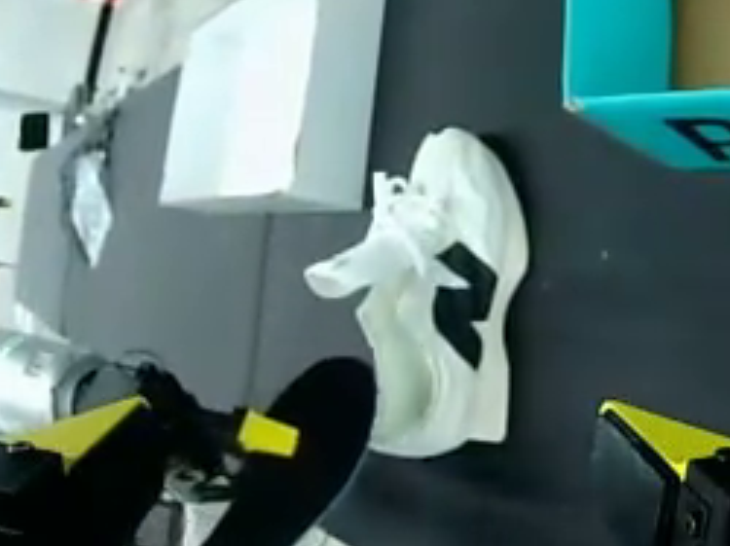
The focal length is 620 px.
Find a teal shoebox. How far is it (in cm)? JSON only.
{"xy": [681, 68], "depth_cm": 43.0}
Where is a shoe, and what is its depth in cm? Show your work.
Location: (442, 264)
Edge pixels: (387, 177), (493, 440)
Size in pixels = sqrt((493 - 387)^2 + (440 - 177)^2) = 284 px
Physical size ≈ 24.9 cm
Depth = focal length * physical size / size in pixels = 620 * 24.9 / 284 = 54.4 cm
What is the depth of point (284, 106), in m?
0.864
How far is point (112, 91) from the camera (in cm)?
422.8
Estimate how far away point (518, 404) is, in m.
0.505
